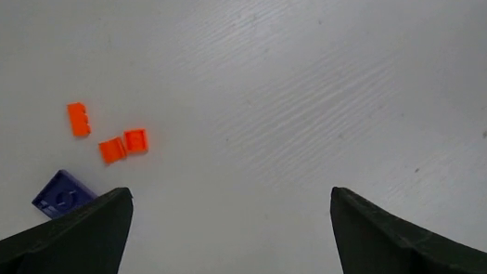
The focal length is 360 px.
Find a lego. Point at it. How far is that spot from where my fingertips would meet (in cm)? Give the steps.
Where the fingertips would meet: pixel (228, 195), depth ≈ 14.9 cm
Lego: pixel (64, 194), depth ≈ 26.6 cm
Ahead = object depth - fingertip depth = 26.6 - 14.9 = 11.7 cm
Right of the fingertips ≈ -12.5 cm
Down from the fingertips ≈ 1.2 cm
Distance = √(ahead² + right² + down²) = √(11.7² + (-12.5)² + 1.2²) = 17.2 cm
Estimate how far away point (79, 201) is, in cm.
26.8
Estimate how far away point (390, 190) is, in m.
0.306
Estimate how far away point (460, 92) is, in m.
0.312
